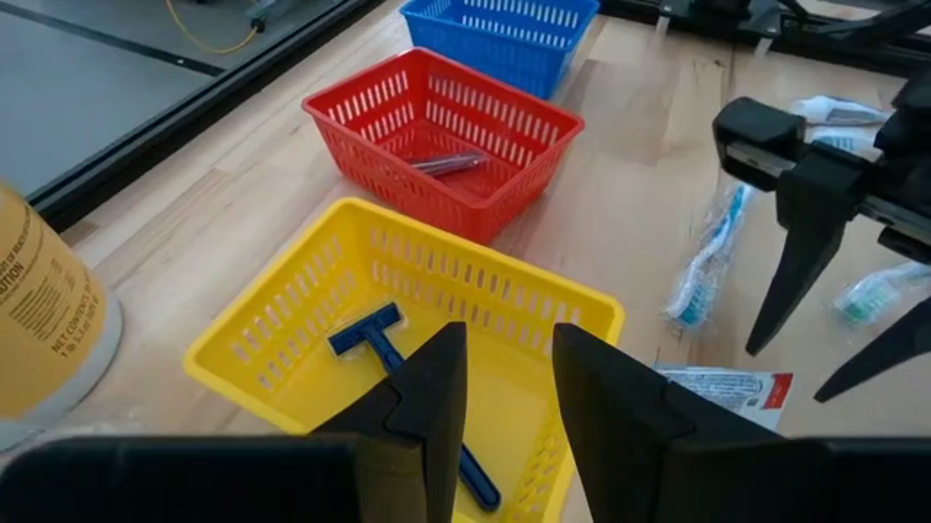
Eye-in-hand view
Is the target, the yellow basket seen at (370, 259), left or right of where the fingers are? left
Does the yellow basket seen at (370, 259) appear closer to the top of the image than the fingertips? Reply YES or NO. YES
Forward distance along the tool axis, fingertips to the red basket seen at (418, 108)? about 303mm
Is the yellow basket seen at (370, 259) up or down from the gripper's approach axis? down
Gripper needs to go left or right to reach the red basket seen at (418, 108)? left
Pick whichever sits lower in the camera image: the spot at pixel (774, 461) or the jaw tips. the spot at pixel (774, 461)
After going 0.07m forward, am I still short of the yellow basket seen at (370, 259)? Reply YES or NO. YES
